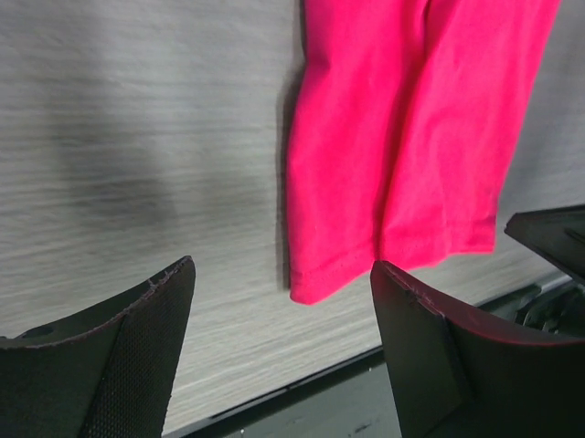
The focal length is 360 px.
Where along the depth axis is the spot at pixel column 189, row 245, counting from the camera (cm)?
Answer: 16.5
Tell me: the spot at pixel column 35, row 119 or the spot at pixel column 134, row 157, which is nearer the camera?
Answer: spot at pixel column 35, row 119
Now find how far the spot at pixel column 54, row 135 is from the spot at pixel column 189, row 245. Use cm.
Answer: 6.8
Tell me the distance from the viewpoint to the spot at pixel column 47, row 170. Use cm.
Answer: 12.6
Who's farther from the camera here, the spot at pixel column 54, row 135 or the spot at pixel column 250, row 24?
Answer: spot at pixel column 250, row 24
